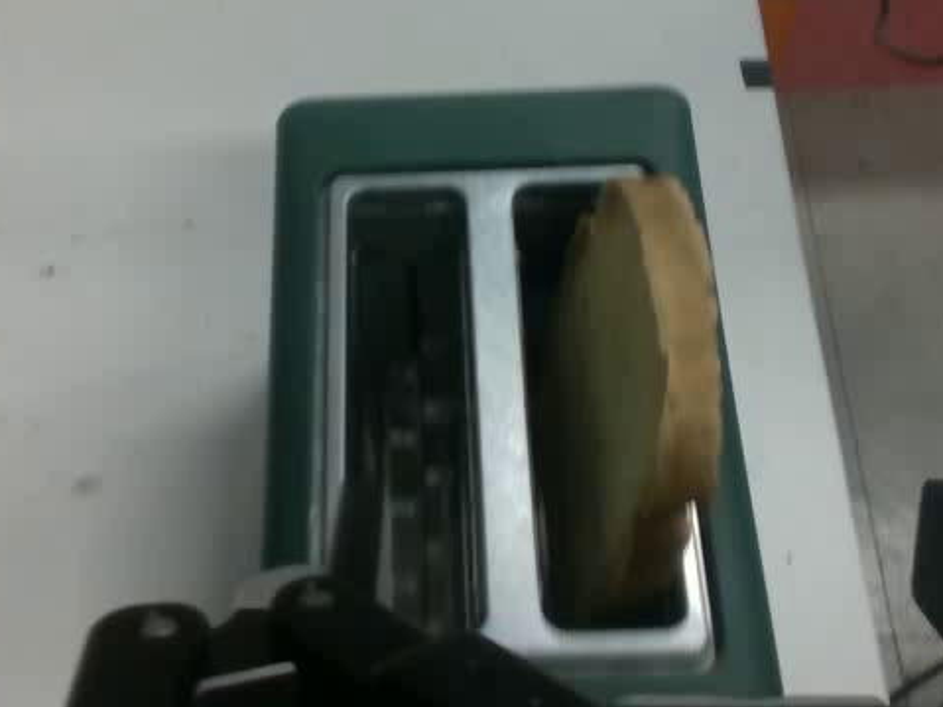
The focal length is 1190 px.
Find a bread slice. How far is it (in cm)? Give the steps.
Pixel: (638, 385)
Edges: (627, 178), (627, 613)
Span in the image = 613 - 178 = 435 px
Physical span: about 10.8 cm
Depth = focal length * physical span / span in the image = 1190 * 10.8 / 435 = 29.5 cm
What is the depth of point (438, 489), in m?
0.38
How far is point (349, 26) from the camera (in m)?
0.57
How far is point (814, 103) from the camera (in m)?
1.20
